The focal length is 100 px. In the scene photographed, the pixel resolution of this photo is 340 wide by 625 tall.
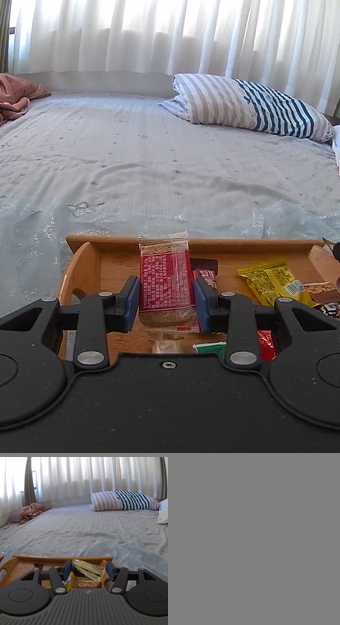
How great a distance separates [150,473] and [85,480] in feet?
3.683

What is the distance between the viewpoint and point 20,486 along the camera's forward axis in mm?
1123

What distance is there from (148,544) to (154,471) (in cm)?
158.1

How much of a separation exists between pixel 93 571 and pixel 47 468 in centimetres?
177.7

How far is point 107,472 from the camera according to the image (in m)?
1.160

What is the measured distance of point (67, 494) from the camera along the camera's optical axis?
1.421 meters

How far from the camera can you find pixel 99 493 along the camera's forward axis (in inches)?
43.47

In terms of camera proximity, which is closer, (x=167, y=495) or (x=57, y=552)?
(x=57, y=552)

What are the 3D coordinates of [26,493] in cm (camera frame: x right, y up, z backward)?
(-96.1, 78.3, -124.6)

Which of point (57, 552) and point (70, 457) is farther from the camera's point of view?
point (70, 457)

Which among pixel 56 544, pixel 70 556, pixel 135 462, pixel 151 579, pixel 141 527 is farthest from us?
pixel 135 462

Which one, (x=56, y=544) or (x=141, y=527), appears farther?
(x=141, y=527)

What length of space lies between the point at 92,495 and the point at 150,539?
918 mm

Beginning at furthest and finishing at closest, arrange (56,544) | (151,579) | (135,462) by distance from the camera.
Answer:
(135,462) → (56,544) → (151,579)

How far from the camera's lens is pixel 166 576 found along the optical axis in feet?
0.586

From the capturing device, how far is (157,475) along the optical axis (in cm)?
97.0

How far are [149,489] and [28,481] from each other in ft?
6.590

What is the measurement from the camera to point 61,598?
4.9cm

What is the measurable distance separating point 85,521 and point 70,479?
104.4 cm

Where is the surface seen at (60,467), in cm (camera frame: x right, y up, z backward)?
(-40.6, 117.8, -120.0)

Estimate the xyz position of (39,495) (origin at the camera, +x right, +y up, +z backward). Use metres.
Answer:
(-0.797, 0.790, -1.450)

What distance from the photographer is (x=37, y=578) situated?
6.9cm

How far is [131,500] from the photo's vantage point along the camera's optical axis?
3.189 feet
